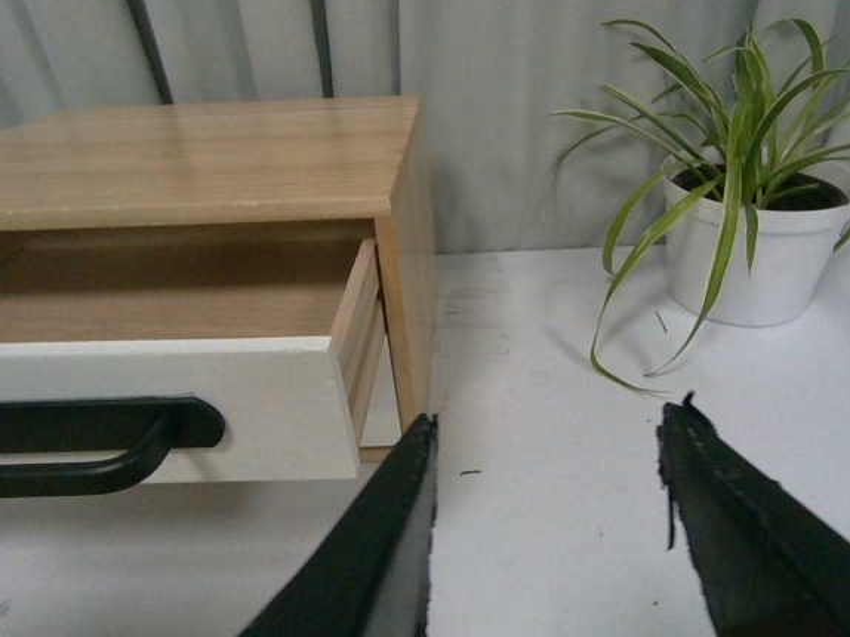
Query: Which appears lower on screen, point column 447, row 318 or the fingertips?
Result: In the frame, the fingertips appear lower than point column 447, row 318.
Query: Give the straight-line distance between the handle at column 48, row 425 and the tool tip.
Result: The gap is 24 centimeters.
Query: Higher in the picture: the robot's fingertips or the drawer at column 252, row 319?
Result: In the picture, the drawer at column 252, row 319 appears higher than the robot's fingertips.
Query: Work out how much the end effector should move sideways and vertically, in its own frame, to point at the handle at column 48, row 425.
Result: Go 19 centimeters left and 10 centimeters down.
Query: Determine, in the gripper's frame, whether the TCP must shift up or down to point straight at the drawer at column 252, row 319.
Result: Move the gripper down.
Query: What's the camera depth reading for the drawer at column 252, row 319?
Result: I'd say 37 centimeters.
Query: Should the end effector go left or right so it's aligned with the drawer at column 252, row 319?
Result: For the drawer at column 252, row 319, it's left.
